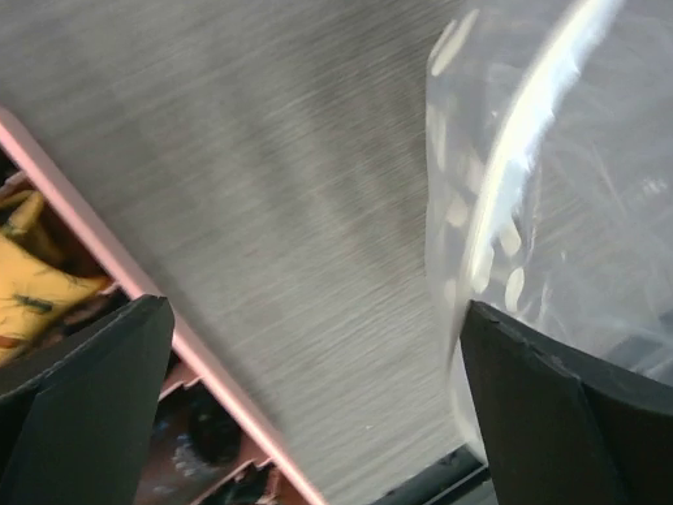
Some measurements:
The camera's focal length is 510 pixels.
How far does point (234, 220) lie from the point of view of this shot? Write numbers in words. Thirty-one centimetres
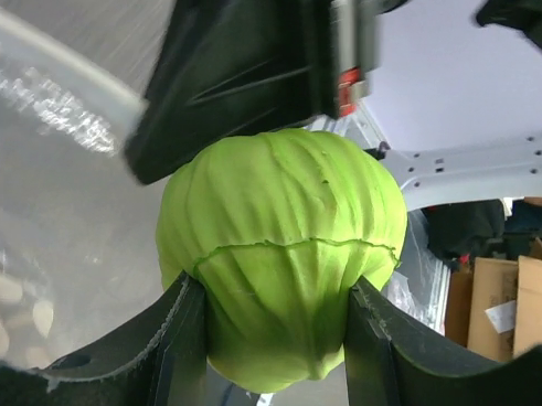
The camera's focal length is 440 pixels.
How far does point (250, 31) lie from the point of view of this shot? Write numbers in words. Sixteen centimetres
